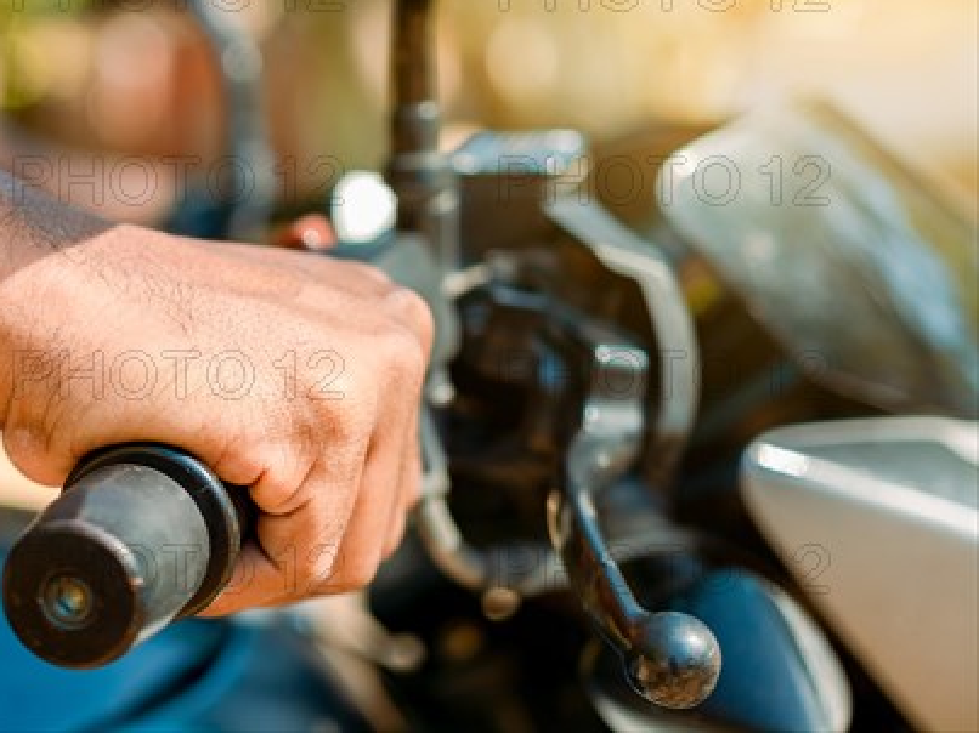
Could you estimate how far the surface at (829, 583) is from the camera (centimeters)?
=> 64.8
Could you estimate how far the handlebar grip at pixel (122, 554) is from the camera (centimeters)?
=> 53.3
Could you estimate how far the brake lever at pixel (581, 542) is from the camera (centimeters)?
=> 63.3
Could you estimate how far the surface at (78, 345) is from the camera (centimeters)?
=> 60.2
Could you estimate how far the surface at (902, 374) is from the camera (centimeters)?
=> 68.5
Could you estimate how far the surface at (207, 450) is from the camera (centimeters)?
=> 59.0
